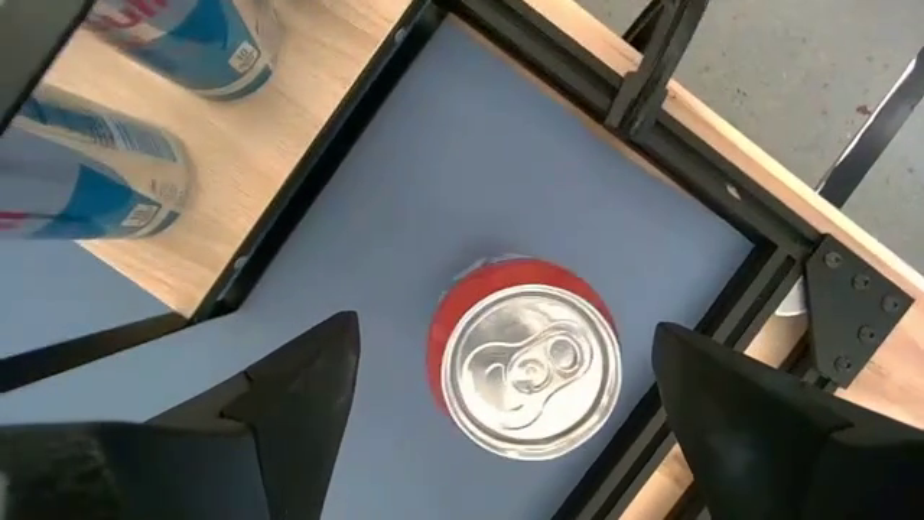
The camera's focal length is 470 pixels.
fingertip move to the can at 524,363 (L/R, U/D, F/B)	right by 0.7 cm, down by 1.9 cm and forward by 2.0 cm
